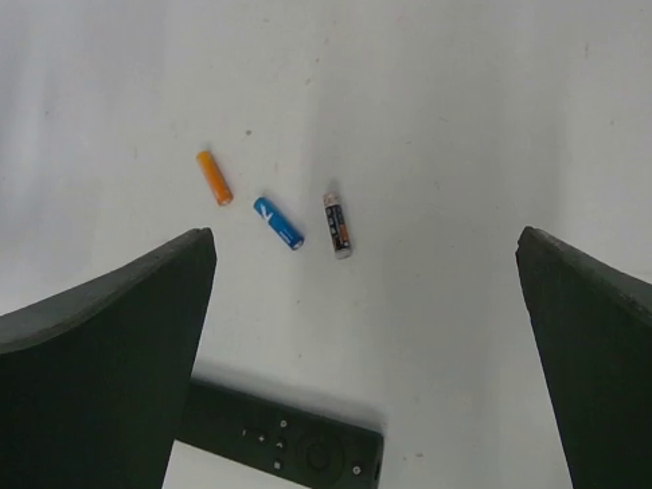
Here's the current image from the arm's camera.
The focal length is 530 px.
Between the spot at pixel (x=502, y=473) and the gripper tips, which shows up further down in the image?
the spot at pixel (x=502, y=473)

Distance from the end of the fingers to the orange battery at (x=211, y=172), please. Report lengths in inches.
9.8 in

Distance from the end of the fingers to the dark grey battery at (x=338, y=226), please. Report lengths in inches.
7.0 in

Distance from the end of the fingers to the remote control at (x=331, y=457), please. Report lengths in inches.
8.0 in

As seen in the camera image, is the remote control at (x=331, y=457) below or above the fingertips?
below

